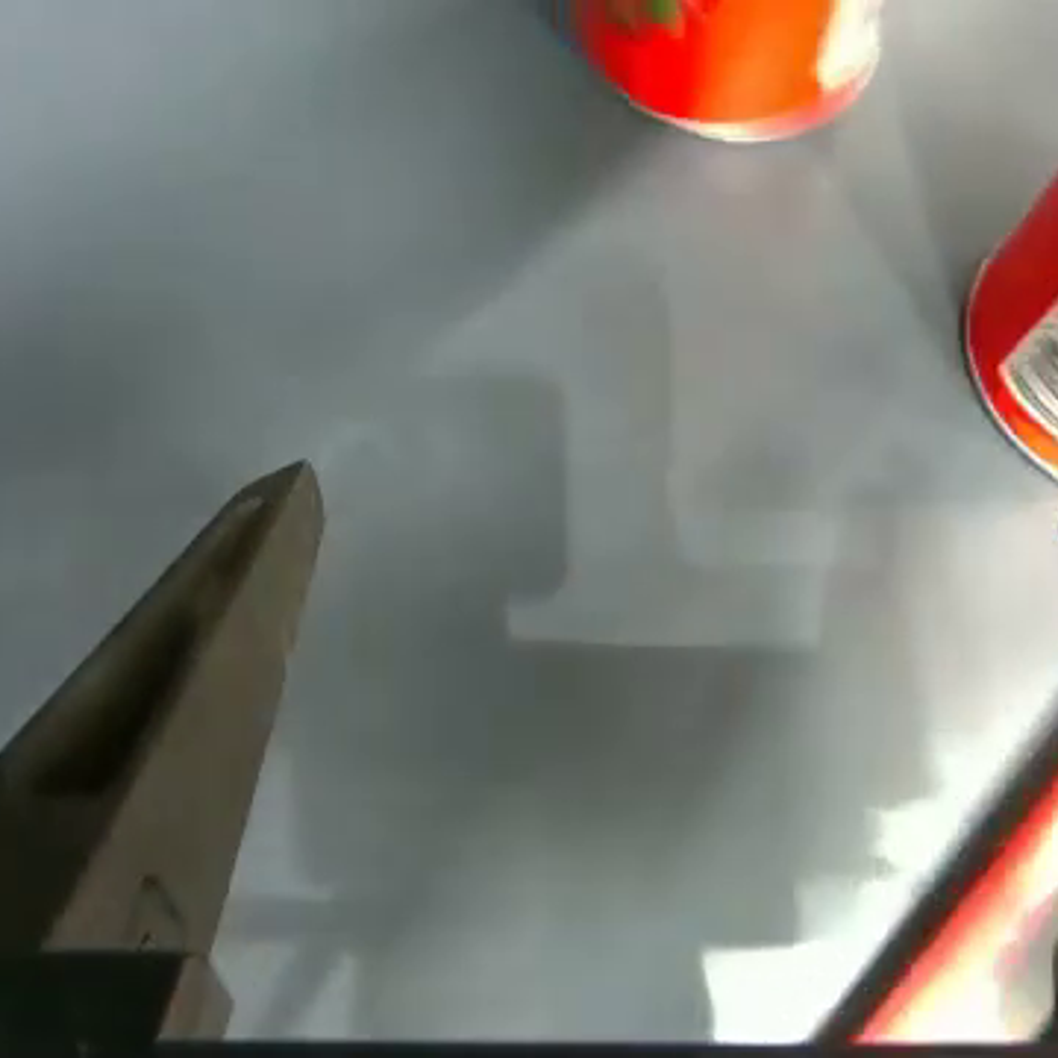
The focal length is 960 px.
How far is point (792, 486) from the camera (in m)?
0.19
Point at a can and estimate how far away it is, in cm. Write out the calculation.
Position in the image: (742, 69)
Edges: (601, 70), (871, 70)
Span in the image = 871 - 601 = 270 px
True span ≈ 5.8 cm
Depth = focal length × true span / span in the image = 960 × 5.8 / 270 = 20.6 cm
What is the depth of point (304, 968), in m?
0.17
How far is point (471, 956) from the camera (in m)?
0.17
